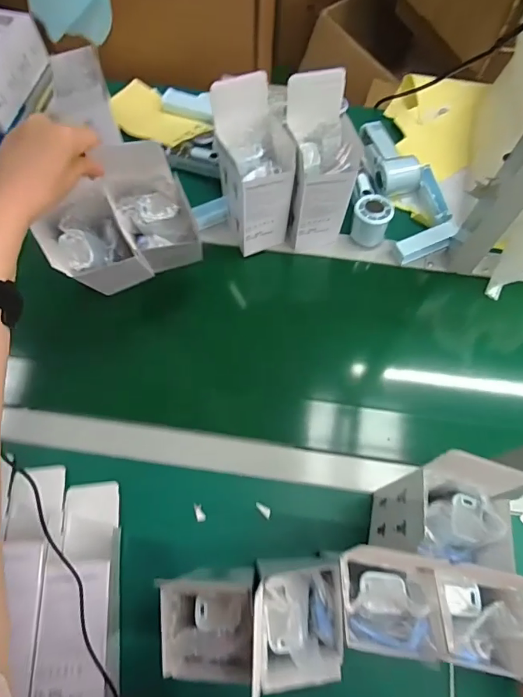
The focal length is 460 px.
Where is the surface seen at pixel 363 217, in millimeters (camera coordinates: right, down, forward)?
(153, -197, 680)

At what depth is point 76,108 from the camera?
0.582m

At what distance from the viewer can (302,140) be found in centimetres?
57.0

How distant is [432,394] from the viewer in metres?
1.077

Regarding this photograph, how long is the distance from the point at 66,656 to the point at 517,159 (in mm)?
724

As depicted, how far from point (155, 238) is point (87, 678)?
45.9 centimetres

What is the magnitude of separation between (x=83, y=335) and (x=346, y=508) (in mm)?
471

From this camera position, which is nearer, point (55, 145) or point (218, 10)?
point (55, 145)

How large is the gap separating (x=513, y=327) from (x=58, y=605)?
85.7 centimetres

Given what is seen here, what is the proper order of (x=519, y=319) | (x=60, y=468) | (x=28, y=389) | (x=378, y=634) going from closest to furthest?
(x=378, y=634) < (x=60, y=468) < (x=28, y=389) < (x=519, y=319)

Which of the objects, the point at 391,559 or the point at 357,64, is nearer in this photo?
the point at 391,559

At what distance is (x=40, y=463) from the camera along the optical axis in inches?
23.38

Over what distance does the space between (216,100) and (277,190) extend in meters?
0.137

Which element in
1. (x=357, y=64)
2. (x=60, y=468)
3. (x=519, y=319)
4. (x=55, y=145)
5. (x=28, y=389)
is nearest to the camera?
(x=55, y=145)

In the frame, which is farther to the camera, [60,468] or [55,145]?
[60,468]

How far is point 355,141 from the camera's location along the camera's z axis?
570 millimetres

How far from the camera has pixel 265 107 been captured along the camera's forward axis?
556mm

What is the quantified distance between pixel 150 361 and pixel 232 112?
0.413 metres

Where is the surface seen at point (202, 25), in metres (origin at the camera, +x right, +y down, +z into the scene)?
(-0.102, -0.553, 0.766)

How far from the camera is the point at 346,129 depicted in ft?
1.881

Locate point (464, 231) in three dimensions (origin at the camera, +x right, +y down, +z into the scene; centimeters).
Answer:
(30.0, -17.4, 67.2)

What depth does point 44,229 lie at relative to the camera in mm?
454

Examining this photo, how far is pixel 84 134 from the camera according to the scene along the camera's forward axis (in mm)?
383
